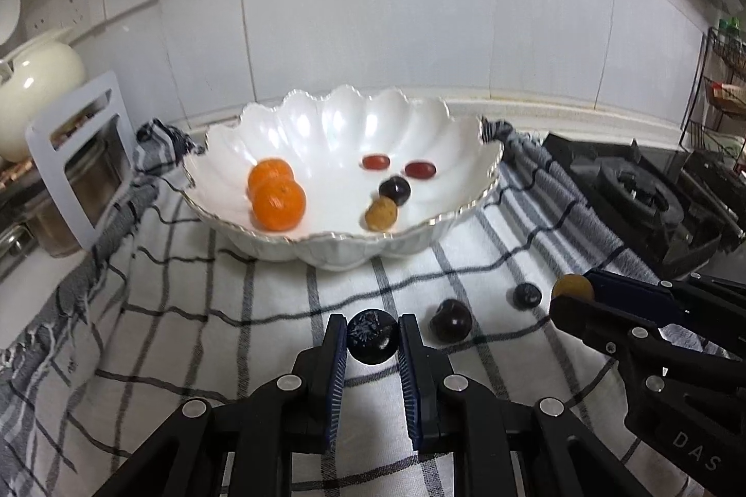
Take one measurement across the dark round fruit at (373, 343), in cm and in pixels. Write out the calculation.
Actual size ≈ 2.2 cm
Endpoints: (373, 309), (373, 364)
Size in pixels = 364 - 309 = 55 px
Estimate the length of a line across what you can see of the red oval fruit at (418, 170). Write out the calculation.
Actual size ≈ 3.3 cm
Endpoints: (404, 170), (436, 170)
Size in pixels = 436 - 404 = 32 px
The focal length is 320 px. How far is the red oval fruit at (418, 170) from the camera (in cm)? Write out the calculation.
Depth = focal length * actual size / size in pixels = 320 * 3.3 / 32 = 33.0 cm
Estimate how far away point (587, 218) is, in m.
0.23
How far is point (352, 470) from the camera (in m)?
0.14
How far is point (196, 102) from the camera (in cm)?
35.2
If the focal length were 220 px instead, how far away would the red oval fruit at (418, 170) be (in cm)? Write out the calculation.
Depth = focal length * actual size / size in pixels = 220 * 3.3 / 32 = 22.7 cm
